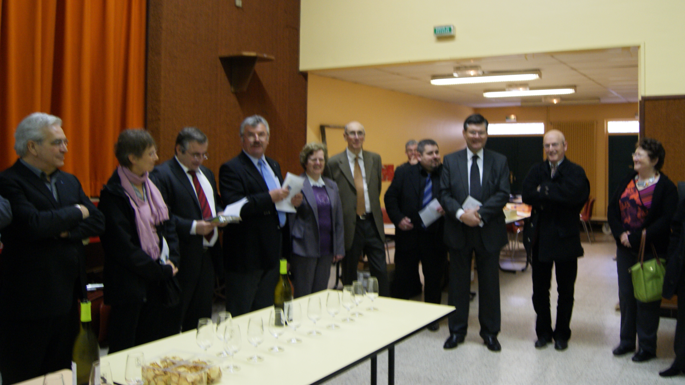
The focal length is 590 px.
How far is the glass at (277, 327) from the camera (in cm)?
231.1
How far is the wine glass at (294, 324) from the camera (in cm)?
242.8
